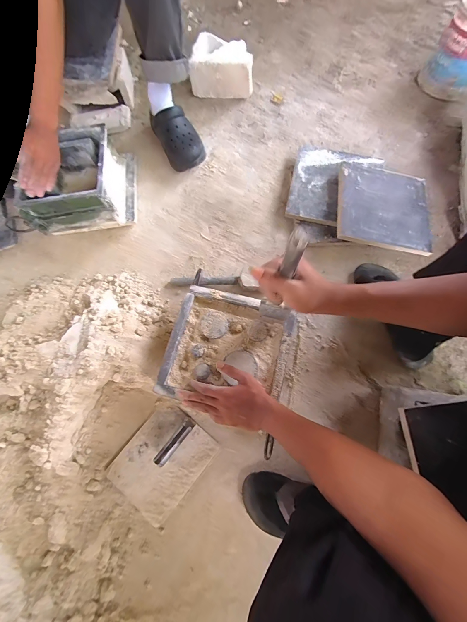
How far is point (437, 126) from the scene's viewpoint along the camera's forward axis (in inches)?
32.04

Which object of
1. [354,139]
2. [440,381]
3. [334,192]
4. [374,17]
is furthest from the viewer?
[374,17]

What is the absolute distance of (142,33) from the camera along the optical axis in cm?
59.0

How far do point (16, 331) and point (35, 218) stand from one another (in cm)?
29.0

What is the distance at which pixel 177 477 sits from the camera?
0.582m

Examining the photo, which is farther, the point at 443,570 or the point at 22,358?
the point at 22,358

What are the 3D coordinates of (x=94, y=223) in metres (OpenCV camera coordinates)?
(-0.382, -0.240, 0.732)

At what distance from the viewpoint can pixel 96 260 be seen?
741 mm

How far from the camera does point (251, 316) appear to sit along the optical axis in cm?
57.6

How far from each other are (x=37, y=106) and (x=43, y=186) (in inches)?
6.35

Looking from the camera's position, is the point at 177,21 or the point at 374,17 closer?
the point at 177,21

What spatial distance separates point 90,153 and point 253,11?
90.8cm

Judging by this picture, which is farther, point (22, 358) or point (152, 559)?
point (22, 358)

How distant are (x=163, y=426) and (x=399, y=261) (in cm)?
72.8

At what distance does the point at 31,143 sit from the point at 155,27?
1.187ft

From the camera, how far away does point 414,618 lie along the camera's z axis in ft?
0.593

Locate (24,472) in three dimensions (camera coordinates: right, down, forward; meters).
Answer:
(-0.444, 0.344, 0.565)

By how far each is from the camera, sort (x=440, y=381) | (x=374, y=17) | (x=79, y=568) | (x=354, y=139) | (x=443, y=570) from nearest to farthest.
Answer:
1. (x=443, y=570)
2. (x=79, y=568)
3. (x=440, y=381)
4. (x=354, y=139)
5. (x=374, y=17)

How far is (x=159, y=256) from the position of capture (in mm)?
744

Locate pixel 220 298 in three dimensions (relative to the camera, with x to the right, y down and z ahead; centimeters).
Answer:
(-2.7, -2.7, 57.3)

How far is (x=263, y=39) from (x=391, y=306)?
3.676 ft

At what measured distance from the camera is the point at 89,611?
0.514 metres

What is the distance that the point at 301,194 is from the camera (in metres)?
0.735
